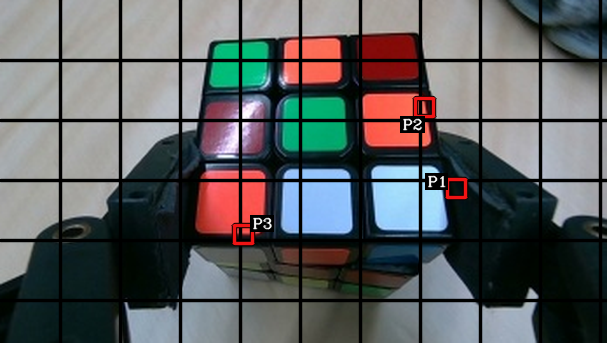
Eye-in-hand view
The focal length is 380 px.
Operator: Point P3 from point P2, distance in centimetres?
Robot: About 5.3 cm, straight-line.
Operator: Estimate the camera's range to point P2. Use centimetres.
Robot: 9.4 cm.
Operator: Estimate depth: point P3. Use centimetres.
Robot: About 8.1 cm.
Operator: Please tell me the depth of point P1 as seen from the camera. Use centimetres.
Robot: I'd estimate 8.5 cm.
